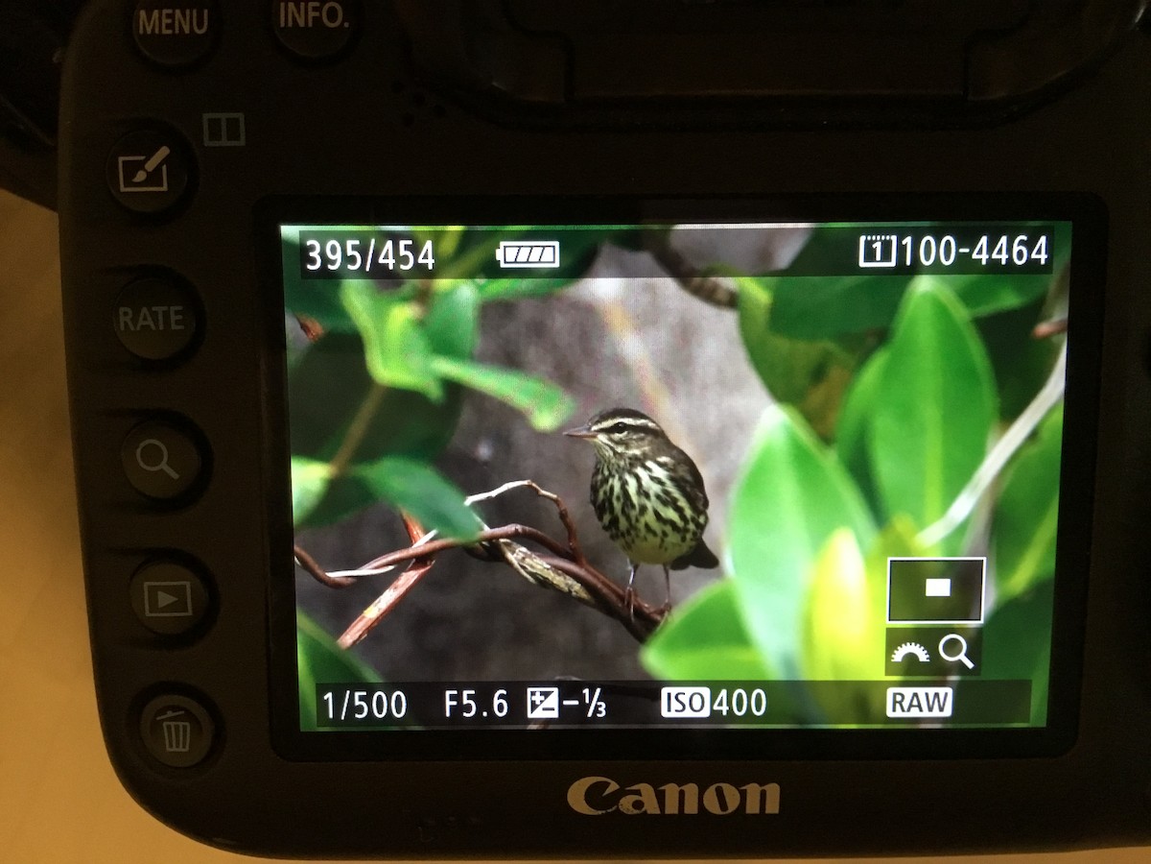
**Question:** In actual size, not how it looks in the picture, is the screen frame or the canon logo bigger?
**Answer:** screen frame

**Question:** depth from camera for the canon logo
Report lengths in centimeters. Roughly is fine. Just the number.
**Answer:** 12

